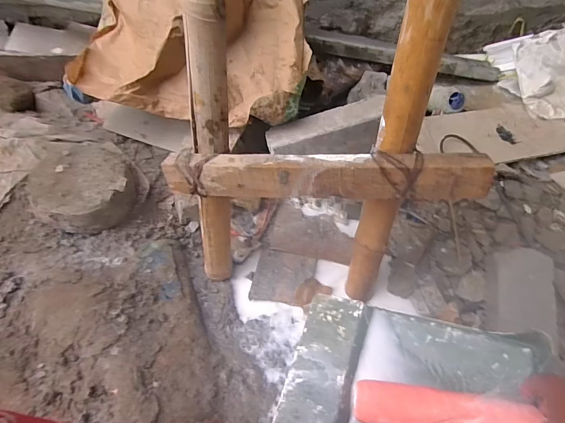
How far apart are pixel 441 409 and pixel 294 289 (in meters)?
0.34

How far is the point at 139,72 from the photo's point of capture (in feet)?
2.57

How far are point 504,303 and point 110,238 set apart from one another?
76.5 cm

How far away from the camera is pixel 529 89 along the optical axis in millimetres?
916

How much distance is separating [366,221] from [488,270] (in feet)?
0.91

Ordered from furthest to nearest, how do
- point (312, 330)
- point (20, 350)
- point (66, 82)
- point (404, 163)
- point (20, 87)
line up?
1. point (20, 87)
2. point (66, 82)
3. point (20, 350)
4. point (312, 330)
5. point (404, 163)

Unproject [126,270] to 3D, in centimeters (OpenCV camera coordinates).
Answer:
(-31.2, 11.8, 76.2)

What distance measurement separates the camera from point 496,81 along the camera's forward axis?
1.05m

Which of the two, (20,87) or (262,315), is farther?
(20,87)

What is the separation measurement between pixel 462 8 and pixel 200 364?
1.12 m

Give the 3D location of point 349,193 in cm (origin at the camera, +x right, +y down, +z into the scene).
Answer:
(9.8, -2.6, 52.4)

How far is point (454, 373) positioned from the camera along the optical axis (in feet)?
1.81

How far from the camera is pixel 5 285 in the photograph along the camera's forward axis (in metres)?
0.74

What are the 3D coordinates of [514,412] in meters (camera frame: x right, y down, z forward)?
(0.304, 0.263, 0.468)

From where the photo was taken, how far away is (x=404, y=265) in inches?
29.84

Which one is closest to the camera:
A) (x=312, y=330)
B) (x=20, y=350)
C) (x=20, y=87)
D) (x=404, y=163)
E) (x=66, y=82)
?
(x=404, y=163)

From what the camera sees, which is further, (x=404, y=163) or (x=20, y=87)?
(x=20, y=87)

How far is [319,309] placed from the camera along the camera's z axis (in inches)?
24.63

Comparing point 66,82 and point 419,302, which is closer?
point 419,302

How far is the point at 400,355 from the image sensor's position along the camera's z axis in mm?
575

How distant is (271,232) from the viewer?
2.701ft

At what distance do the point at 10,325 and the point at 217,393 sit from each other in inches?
16.63

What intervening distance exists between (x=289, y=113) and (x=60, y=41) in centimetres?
78.6
